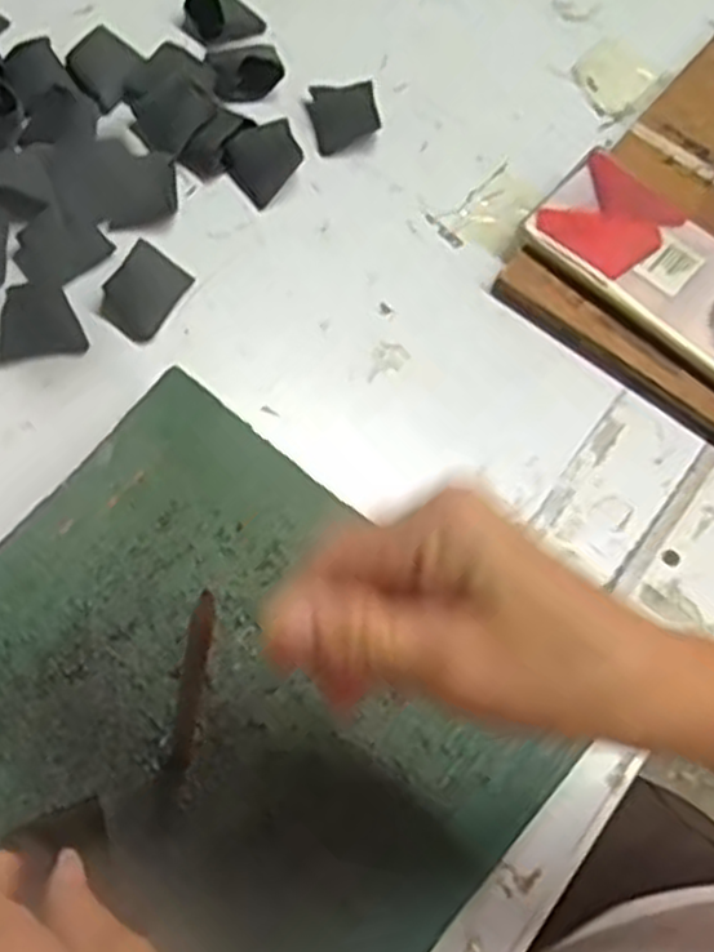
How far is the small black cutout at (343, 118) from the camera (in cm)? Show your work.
Edges: (315, 85), (332, 155)
Actual size ≈ 4.0 cm
Size in pixels = √((332 − 315)² + (155 − 85)²) = 72 px
Focal length ≈ 970 px
Depth = focal length × actual size / size in pixels = 970 × 4.0 / 72 = 53.9 cm
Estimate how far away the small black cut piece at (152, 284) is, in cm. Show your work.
Edges: (170, 259), (116, 328)
Actual size ≈ 4.5 cm
Size in pixels = √((170 − 116)² + (328 − 259)²) = 88 px
Depth = focal length × actual size / size in pixels = 970 × 4.5 / 88 = 49.6 cm
